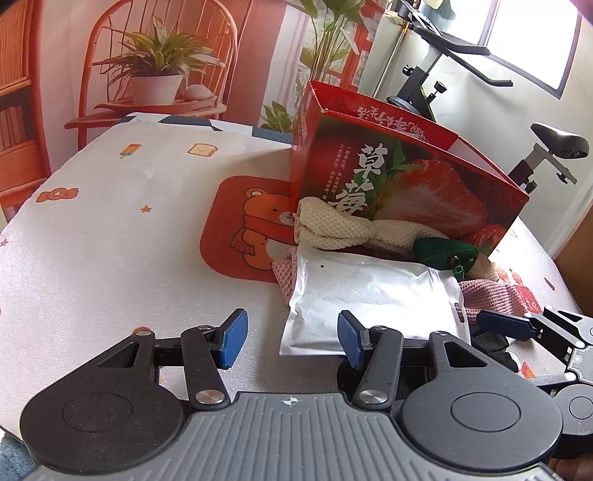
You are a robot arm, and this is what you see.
estimated depth of point (390, 71) (centimeters) = 123.1
depth separation point (400, 335) to point (474, 294) (centimeters) = 13.7
depth at point (292, 51) (centimeters) = 67.9
front-most of point (450, 102), point (314, 164) = point (314, 164)
range point (450, 102) to point (292, 51) (centimeters) = 88.4
point (408, 223) camera range (centimeters) = 28.1
